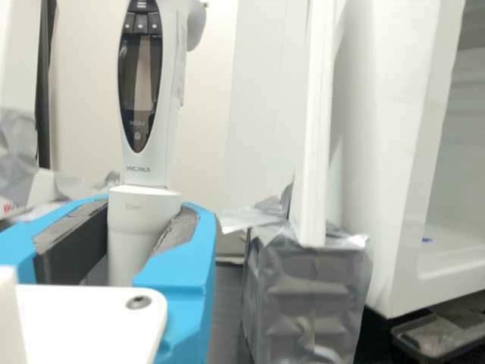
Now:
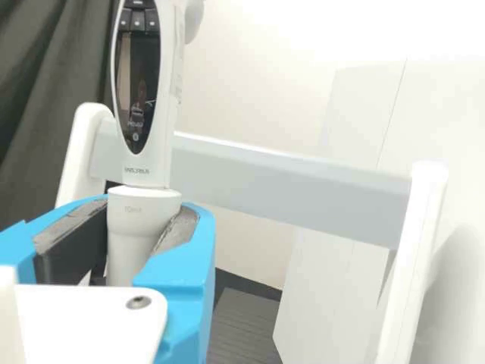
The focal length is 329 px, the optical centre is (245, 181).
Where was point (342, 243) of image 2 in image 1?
[270, 77]
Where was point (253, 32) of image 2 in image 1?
out of view
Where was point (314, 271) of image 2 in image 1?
[250, 122]
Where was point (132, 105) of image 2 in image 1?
moved
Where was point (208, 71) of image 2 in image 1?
[117, 26]
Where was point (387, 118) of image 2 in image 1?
out of view
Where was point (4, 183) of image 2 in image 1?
out of view
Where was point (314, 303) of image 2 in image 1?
[253, 147]
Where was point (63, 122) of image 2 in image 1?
out of view
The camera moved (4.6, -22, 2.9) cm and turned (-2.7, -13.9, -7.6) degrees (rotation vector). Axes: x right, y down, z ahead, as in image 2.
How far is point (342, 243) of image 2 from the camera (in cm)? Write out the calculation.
Match in image 1: (270, 77)
Lens distortion: small
Corrected for the turn = (270, 77) rotated by (2.7, 13.9, 7.6) degrees = (370, 63)
Shift in y = 63 - 243 = -180 px
Pixels from centre = 63 - 181 = -118 px
Depth = (focal length * move down - pixels from centre * move ahead) / shift = (329 * (-22) - (-118) * 2.9) / (-180) = (-7238 - (-342.2)) / (-180) = -6895.8 / (-180) = 38.3 cm
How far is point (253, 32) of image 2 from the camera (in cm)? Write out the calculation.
Match in image 1: out of view, so can't triangulate
Depth by eye ≈ 98.5 cm
